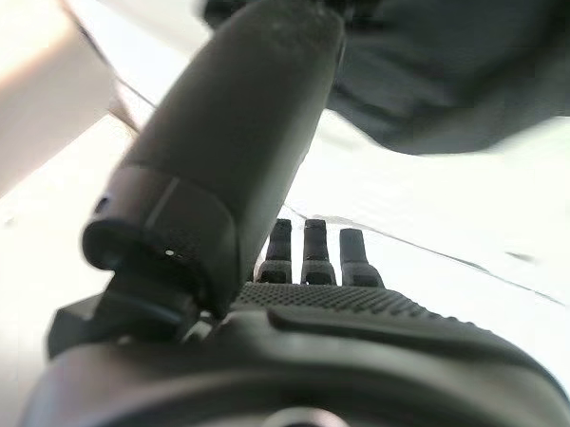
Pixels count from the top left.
The spot at pixel [409, 133] is at a depth of 36.2 cm.
The spot at pixel [453, 149] is at a depth of 34.4 cm.
Between the spot at pixel [538, 3] and the spot at pixel [450, 297], the one that comes first in depth is the spot at pixel [538, 3].
In the real scene, the spot at pixel [357, 73] and the spot at pixel [450, 297] are separated by 50.9 cm, point to point.
The camera is separated from the spot at pixel [357, 73] by 33.9 cm.
